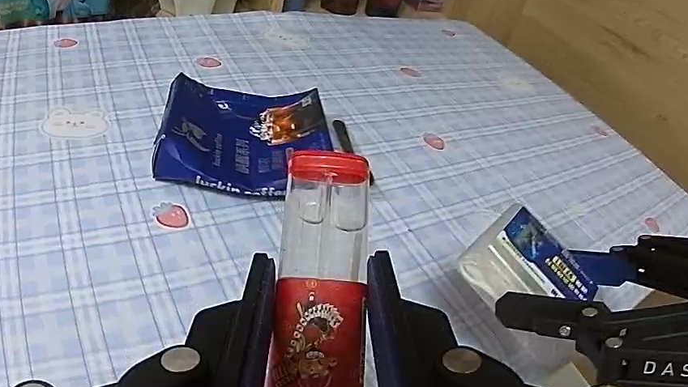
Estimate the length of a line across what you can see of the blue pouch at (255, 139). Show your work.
Actual size ≈ 14.2 cm
Edge pixels: (159, 128), (331, 149)
Size in pixels = √((331 − 159)² + (149 − 128)²) = 173 px
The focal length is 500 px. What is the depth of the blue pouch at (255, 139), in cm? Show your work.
Depth = focal length × actual size / size in pixels = 500 × 14.2 / 173 = 41.0 cm
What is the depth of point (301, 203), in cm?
12.6
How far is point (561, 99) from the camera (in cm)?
72.9
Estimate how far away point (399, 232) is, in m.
0.412
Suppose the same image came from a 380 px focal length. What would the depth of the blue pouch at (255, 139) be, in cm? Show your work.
Depth = focal length × actual size / size in pixels = 380 × 14.2 / 173 = 31.2 cm
